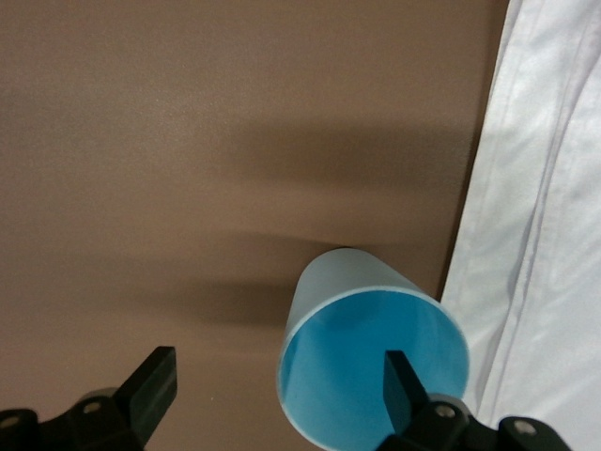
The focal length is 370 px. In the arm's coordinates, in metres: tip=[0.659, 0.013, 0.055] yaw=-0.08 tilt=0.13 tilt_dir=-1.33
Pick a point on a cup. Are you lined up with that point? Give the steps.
Cup: at (371, 362)
Going straight down, the gripper lands at: (280, 367)
Error right in the image ≈ 0.049 m
Error up in the image ≈ -0.018 m
Image right, in the arm's axes = (cos(yaw), sin(yaw)) = (cos(-0.08), sin(-0.08)) = (0.997, -0.080)
Image up, in the arm's axes = (-sin(yaw), cos(yaw)) = (0.080, 0.997)
Move = error right × image right + error up × image up = 0.049 × (0.997, -0.080) + (-0.018) × (0.080, 0.997) = (0.047, -0.022) m
Goal = tip + move = (0.659, 0.013) + (0.047, -0.022) = (0.706, -0.009) m
Distance to move = √(0.047² + (-0.022)²) = 0.052 m
Lined up (within 0.02 m)? 0.052 ≥ 0.02, so no
